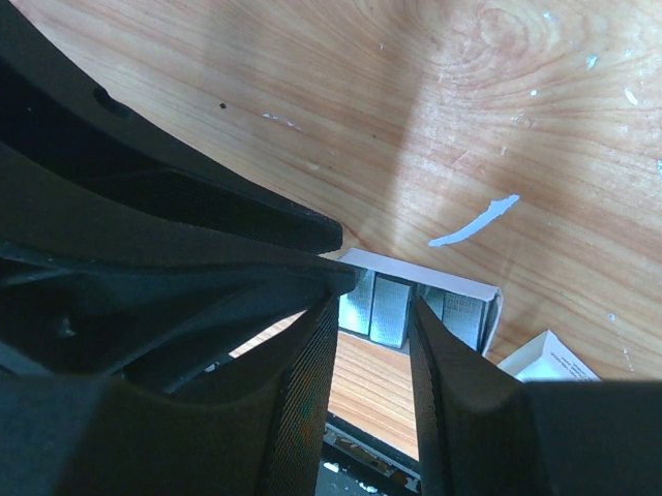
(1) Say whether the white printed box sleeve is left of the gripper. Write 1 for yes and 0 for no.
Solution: 0
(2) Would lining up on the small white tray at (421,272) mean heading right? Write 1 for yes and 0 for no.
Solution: 1
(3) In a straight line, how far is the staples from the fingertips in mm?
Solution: Close to 7 mm.
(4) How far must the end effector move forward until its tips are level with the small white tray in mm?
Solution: Roughly 10 mm.
